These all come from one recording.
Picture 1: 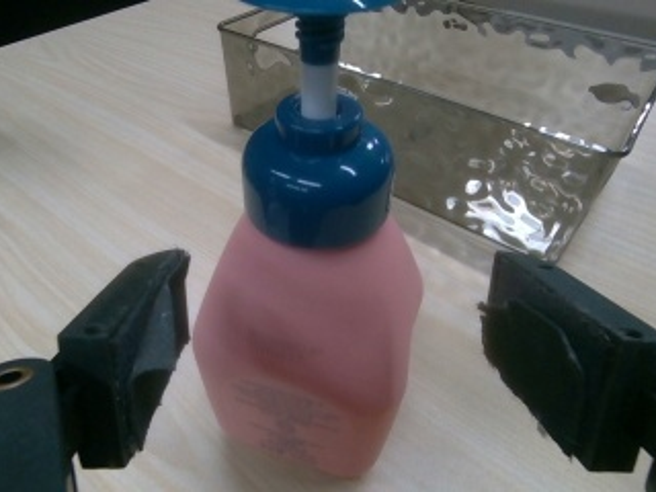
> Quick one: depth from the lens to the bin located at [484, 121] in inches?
9.0 inches
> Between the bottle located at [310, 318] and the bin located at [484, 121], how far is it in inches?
6.4 inches
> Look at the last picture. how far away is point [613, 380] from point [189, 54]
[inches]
19.1 inches
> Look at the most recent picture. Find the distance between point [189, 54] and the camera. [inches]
18.0 inches
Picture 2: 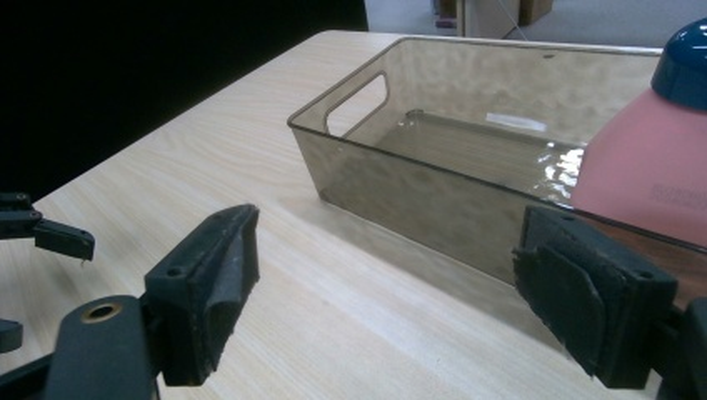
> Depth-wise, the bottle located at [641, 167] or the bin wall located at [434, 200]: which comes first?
The bottle
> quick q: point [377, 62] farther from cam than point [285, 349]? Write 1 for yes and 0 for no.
1
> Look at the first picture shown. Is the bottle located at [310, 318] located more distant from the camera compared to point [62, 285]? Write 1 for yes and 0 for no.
0
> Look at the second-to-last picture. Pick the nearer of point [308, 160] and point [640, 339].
Point [640, 339]
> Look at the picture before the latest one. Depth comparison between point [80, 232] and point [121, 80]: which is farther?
Point [121, 80]
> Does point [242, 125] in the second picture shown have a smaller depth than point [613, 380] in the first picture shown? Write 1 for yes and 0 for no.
0
